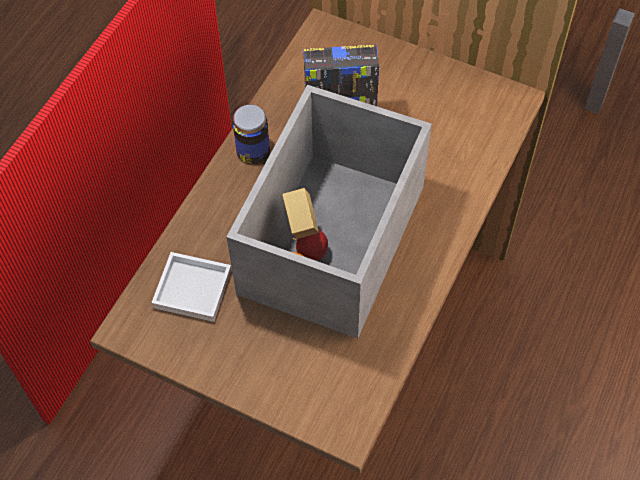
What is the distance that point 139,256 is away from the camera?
286.9 centimetres

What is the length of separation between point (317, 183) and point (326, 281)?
15.10 inches

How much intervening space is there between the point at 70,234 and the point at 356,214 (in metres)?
0.706

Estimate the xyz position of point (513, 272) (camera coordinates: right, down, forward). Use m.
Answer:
(0.546, 0.092, 2.973)

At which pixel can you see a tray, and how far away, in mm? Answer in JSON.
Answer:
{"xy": [192, 286], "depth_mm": 2103}

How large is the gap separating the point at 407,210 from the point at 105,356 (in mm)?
1122

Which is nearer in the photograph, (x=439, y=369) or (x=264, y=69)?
(x=439, y=369)

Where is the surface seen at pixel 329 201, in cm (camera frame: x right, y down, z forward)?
(2.0, -8.0, 220.5)

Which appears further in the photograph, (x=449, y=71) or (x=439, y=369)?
(x=439, y=369)

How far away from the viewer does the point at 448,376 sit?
2812 mm

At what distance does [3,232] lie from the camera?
2.171 metres

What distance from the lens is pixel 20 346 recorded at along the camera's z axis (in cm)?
243.4

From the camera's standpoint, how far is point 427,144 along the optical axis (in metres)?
2.075

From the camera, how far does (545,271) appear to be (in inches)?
117.09

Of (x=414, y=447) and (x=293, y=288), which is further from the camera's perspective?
(x=414, y=447)

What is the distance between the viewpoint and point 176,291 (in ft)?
6.882

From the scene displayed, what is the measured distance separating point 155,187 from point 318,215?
2.450ft

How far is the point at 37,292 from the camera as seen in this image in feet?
7.902
